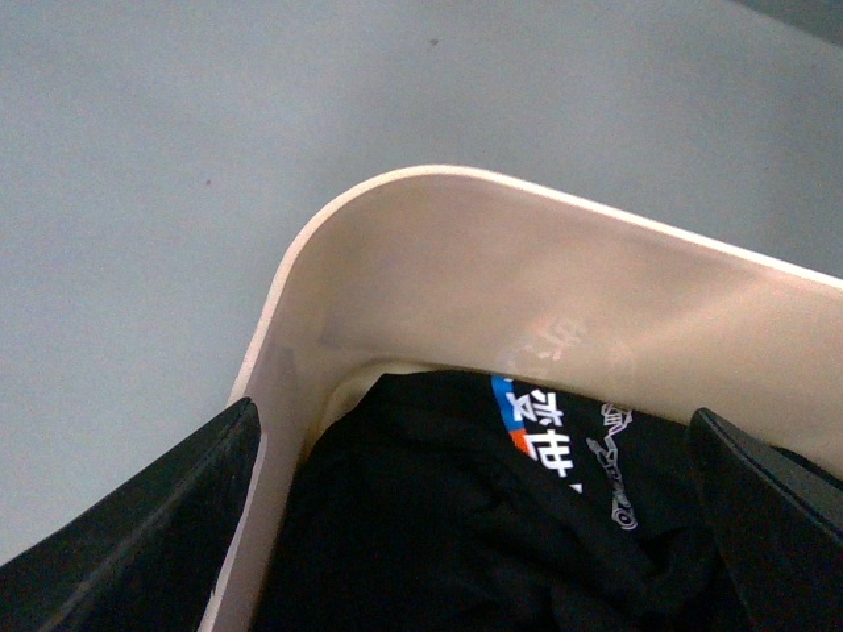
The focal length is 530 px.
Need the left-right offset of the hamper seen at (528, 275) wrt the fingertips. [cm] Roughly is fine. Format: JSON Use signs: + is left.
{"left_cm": -3}
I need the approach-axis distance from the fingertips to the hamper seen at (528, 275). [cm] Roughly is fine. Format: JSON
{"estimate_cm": 10}
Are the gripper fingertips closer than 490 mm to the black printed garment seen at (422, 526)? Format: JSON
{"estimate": true}
